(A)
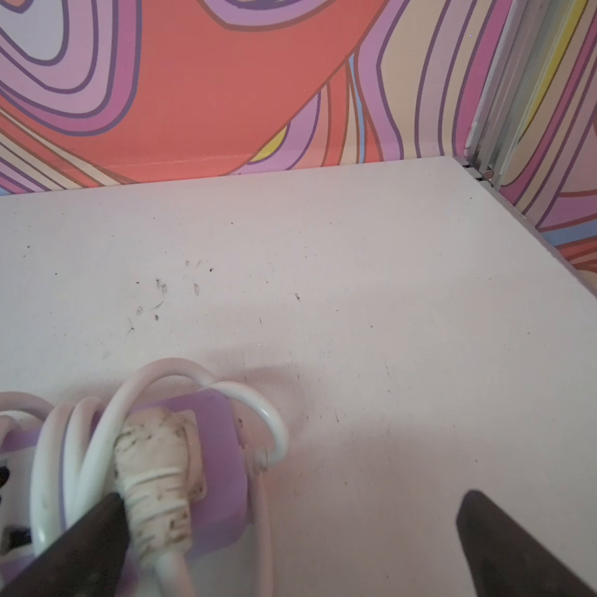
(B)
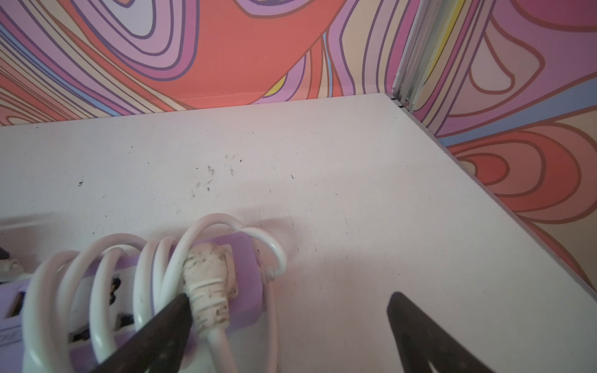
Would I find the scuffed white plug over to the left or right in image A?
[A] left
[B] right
[A]
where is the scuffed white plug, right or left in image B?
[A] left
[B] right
[A]
